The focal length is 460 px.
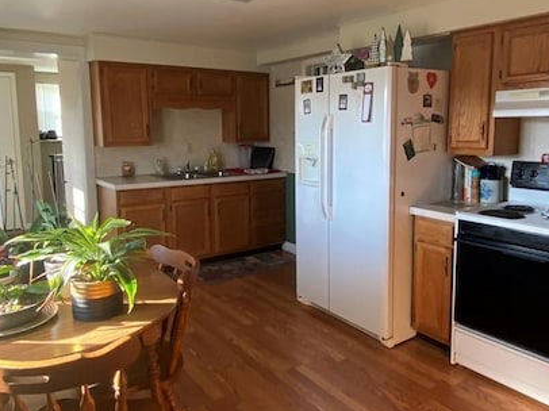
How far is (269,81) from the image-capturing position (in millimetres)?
5123

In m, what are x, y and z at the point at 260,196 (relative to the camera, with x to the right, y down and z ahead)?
(-0.15, -0.10, 4.88)

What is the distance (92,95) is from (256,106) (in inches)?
67.6

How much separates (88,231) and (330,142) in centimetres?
187

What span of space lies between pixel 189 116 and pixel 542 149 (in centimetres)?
343

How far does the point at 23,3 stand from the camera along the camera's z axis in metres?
2.97

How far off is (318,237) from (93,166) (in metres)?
2.41

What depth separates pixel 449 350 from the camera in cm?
284

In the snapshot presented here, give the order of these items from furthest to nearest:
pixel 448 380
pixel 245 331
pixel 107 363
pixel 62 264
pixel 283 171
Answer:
pixel 283 171, pixel 245 331, pixel 448 380, pixel 62 264, pixel 107 363

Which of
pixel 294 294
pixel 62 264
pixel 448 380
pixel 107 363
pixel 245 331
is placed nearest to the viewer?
pixel 107 363

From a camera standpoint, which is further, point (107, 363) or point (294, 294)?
point (294, 294)

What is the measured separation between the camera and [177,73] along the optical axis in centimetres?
449

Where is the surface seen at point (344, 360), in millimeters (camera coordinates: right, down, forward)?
(422, 928, 2809)

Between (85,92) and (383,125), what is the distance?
2914 mm

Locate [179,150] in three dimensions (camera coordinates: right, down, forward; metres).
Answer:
(-1.03, -0.60, 4.93)

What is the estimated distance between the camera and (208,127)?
5.09 m

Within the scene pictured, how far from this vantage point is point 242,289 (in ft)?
13.0

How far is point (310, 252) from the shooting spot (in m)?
3.48

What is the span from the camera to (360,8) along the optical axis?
3058 millimetres

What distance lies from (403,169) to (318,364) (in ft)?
4.22

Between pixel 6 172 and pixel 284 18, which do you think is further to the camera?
pixel 6 172

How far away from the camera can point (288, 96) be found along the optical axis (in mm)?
4886

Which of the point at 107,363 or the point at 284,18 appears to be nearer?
the point at 107,363
